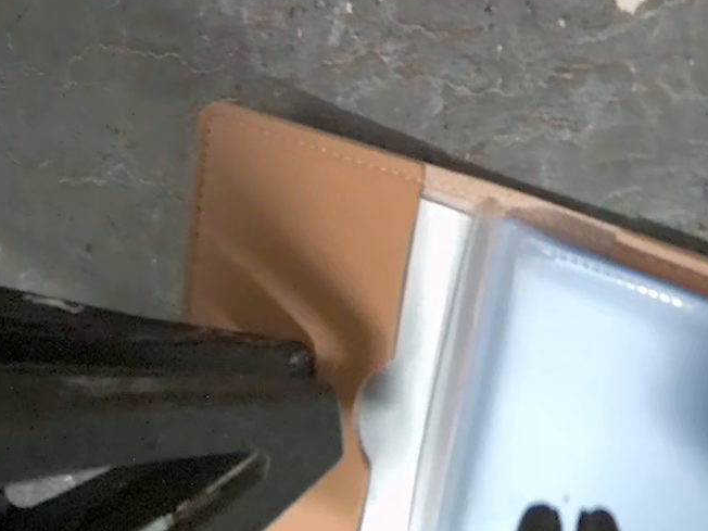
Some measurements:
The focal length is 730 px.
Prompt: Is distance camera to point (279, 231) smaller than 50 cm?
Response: Yes.

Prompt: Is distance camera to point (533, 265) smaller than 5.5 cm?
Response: No.

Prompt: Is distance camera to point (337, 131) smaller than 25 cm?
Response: Yes.

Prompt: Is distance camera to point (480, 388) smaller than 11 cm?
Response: No.

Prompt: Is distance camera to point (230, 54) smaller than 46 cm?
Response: Yes.

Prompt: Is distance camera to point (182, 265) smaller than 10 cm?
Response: No.

